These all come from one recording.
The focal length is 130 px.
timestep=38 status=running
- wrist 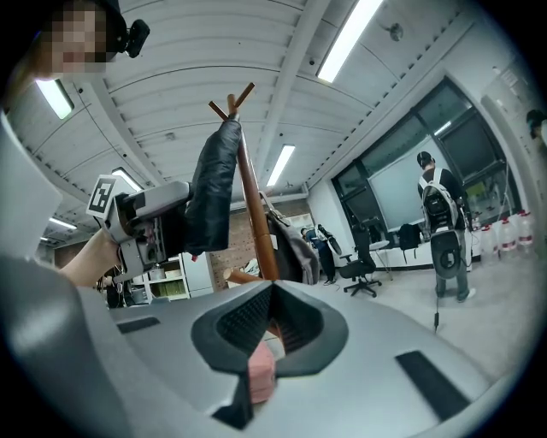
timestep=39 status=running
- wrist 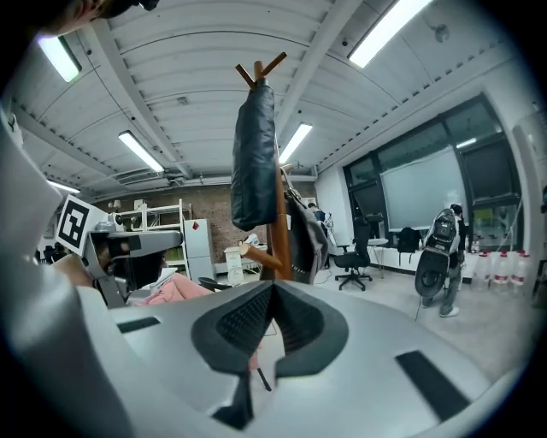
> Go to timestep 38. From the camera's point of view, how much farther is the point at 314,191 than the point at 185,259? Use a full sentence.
The front-to-back separation from the point at 185,259 back to the point at 314,191 is 1.20 m.
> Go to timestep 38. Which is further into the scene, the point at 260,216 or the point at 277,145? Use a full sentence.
Comparing how far the point at 260,216 and the point at 277,145 are from the camera, the farther is the point at 277,145.
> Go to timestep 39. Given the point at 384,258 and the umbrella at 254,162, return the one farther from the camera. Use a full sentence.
Between the umbrella at 254,162 and the point at 384,258, the one that lies farther from the camera is the point at 384,258.
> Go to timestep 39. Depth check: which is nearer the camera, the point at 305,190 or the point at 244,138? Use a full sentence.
Of the point at 244,138 and the point at 305,190, the one nearer the lens is the point at 244,138.
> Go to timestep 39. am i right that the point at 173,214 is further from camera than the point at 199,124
yes
